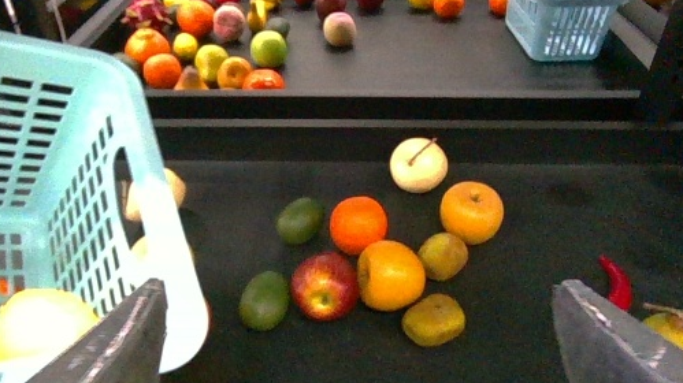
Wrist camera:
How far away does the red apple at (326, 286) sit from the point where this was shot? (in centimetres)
The red apple at (326, 286) sits 65.4 cm from the camera.
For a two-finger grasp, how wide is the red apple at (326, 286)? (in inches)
To grasp the red apple at (326, 286), the gripper must open about 3.2 in.
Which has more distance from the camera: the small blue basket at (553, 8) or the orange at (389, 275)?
Given the orange at (389, 275) and the small blue basket at (553, 8), the farther one from the lens is the small blue basket.
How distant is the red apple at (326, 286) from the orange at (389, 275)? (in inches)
The distance of the orange at (389, 275) from the red apple at (326, 286) is about 3.1 in.
